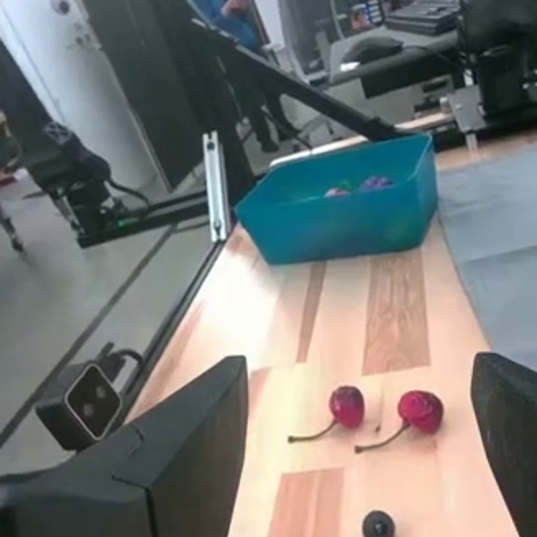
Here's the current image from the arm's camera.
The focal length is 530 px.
If you index the photo as a matrix with rows counted from the top, does the red cherry @ (347, 396) sit in an earlier row than the shallow teal plastic tupperware?

No.

A laser rangefinder at the camera fires one pulse that strikes both the red cherry @ (347, 396) and the shallow teal plastic tupperware. Does the reflection off the red cherry @ (347, 396) come back later?

No.

